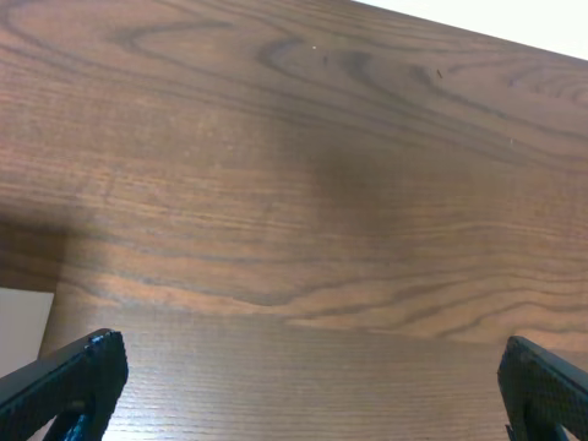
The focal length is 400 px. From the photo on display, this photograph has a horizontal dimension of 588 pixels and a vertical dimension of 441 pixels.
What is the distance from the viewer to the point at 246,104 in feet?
1.28

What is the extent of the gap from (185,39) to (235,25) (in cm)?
5.4

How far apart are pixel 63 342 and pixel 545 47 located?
0.60 metres

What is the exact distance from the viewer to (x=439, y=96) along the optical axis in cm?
43.2

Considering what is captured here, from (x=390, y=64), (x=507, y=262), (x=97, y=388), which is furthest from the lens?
(x=390, y=64)

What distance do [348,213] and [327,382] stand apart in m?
0.15

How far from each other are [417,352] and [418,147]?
0.21 meters

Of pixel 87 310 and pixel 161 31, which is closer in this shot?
pixel 87 310

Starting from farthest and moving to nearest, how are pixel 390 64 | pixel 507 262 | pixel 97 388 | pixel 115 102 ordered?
pixel 390 64 > pixel 507 262 > pixel 115 102 > pixel 97 388

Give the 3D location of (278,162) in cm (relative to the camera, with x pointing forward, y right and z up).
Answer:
(38.4, -1.4, 5.6)

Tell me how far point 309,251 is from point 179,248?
0.12 meters

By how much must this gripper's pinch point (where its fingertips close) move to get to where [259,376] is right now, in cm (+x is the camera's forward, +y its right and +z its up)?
(24.5, -3.3, -9.9)

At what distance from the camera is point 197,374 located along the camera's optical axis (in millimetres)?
332

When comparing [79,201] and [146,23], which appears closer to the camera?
[79,201]

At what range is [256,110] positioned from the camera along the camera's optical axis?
0.39m

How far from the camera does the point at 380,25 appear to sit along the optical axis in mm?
439

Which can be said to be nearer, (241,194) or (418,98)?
(241,194)

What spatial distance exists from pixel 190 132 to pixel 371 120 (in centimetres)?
18.3

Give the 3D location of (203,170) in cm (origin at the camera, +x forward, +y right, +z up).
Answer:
(37.0, -8.3, 4.6)

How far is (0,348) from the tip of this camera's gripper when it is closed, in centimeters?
25.4

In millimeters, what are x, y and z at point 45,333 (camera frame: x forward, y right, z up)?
(320, -197, -90)

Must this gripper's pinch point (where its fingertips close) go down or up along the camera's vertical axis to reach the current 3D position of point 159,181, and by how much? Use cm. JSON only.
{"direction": "up", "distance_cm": 6.9}

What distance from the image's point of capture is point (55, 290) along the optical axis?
1.077ft

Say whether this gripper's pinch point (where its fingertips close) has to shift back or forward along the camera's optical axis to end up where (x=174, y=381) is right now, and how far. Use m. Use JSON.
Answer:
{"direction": "forward", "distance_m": 0.233}

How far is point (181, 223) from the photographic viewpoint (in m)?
0.36

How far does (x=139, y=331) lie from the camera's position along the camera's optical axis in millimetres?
332

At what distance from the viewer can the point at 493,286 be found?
39.4 centimetres
